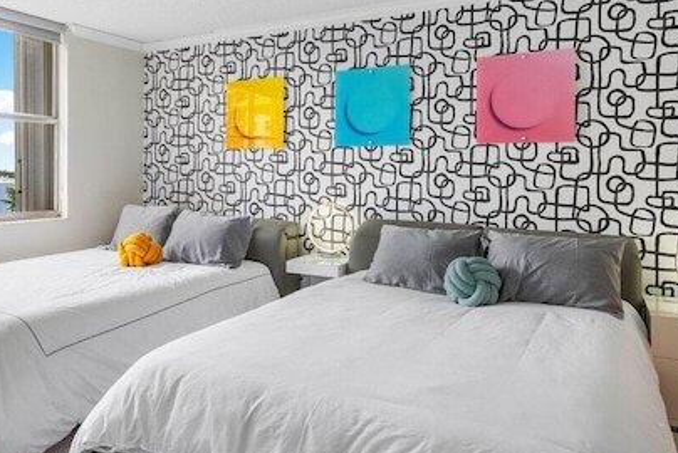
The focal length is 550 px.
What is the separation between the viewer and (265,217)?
4419 mm

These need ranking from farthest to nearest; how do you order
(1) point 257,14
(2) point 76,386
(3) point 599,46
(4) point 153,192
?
(4) point 153,192 > (1) point 257,14 > (3) point 599,46 > (2) point 76,386

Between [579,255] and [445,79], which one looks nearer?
[579,255]

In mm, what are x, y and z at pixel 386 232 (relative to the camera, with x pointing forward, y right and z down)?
(3466, 289, 27)

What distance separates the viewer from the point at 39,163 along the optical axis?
169 inches

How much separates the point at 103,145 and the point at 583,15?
377 centimetres

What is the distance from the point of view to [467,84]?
12.0 feet

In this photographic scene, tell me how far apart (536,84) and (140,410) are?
2.89 metres

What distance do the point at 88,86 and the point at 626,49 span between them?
3.96 meters

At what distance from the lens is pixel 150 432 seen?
5.89 feet

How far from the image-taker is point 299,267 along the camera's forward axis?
3.87 meters

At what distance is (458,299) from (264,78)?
2442 millimetres

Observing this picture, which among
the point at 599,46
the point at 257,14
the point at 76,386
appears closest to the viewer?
the point at 76,386

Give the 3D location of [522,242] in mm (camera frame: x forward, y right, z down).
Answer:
(3064, 980, 75)

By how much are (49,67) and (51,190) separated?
3.31ft

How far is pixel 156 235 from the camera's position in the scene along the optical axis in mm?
4021

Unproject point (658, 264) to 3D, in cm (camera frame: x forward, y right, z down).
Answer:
(330, 181, 20)

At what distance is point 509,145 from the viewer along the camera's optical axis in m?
3.57

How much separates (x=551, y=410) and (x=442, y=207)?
2.29 metres

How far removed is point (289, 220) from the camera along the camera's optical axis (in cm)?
428

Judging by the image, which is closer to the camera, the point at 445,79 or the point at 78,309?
the point at 78,309

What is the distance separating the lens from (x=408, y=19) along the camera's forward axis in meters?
3.78
